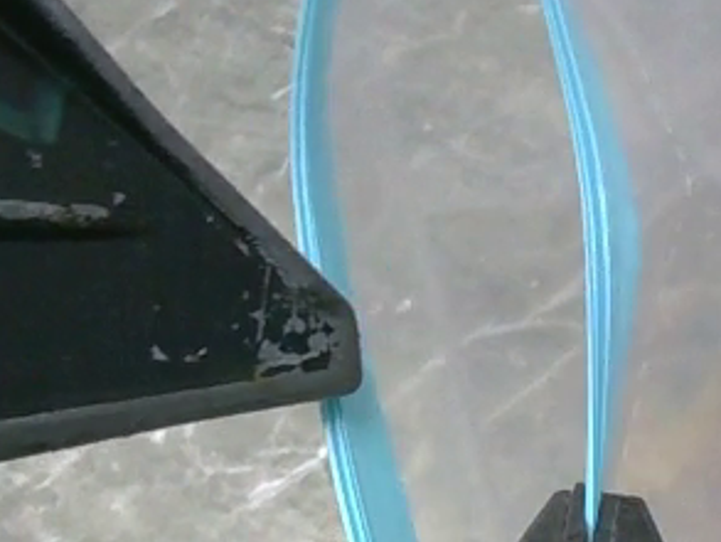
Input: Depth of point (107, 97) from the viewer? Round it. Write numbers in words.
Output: Thirteen centimetres.
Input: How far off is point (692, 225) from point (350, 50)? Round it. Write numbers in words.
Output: Sixteen centimetres.
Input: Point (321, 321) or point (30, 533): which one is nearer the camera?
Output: Point (321, 321).
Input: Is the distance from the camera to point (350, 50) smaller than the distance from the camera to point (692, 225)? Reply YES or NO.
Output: NO.
